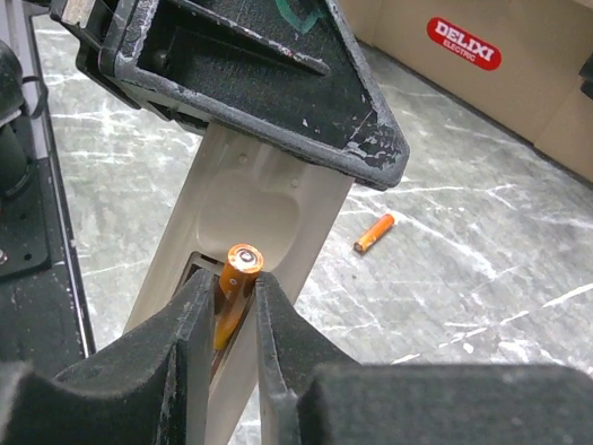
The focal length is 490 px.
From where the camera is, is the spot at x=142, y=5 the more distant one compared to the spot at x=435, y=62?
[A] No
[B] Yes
[A] No
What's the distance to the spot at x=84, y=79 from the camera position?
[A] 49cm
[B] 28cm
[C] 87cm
[A] 49cm
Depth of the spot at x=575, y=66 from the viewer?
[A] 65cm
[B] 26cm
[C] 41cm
[C] 41cm
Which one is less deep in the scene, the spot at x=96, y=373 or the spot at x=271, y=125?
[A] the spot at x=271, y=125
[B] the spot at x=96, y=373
[B] the spot at x=96, y=373
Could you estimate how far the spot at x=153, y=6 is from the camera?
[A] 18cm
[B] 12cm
[B] 12cm
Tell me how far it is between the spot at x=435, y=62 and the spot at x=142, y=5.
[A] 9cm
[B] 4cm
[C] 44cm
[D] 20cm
[C] 44cm
